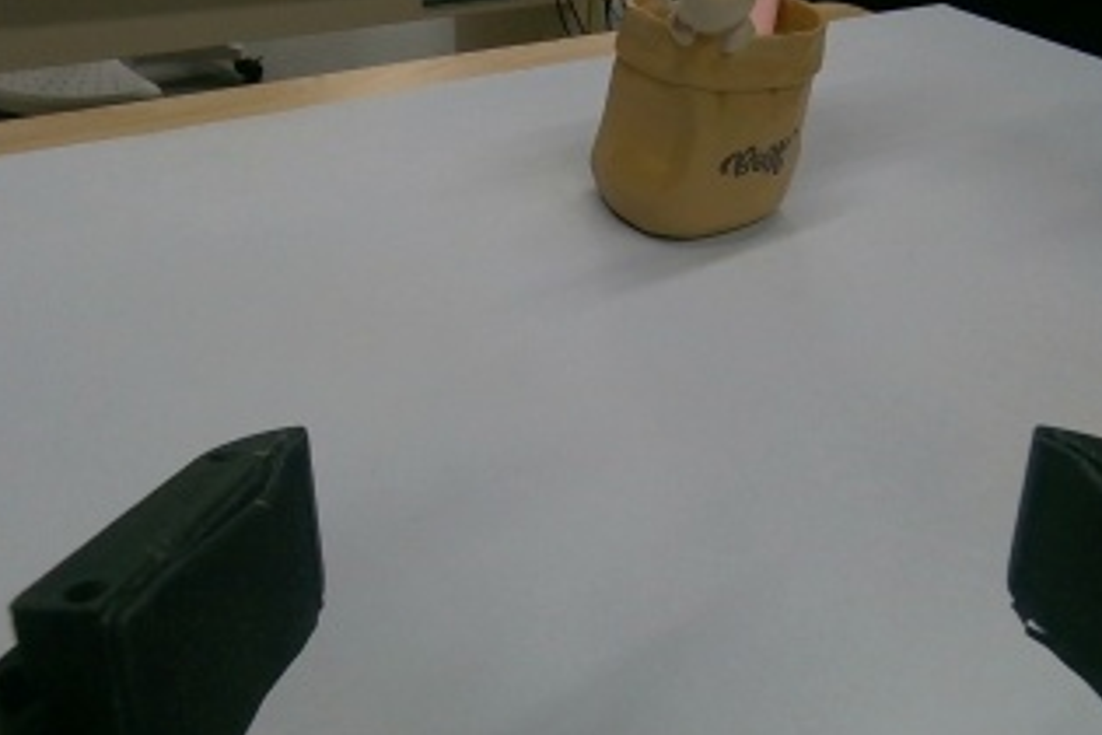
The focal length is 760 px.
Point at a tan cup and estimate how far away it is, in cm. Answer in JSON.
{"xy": [697, 145], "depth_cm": 27.8}
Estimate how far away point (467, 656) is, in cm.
16.7
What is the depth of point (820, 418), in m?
0.234
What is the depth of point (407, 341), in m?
0.248
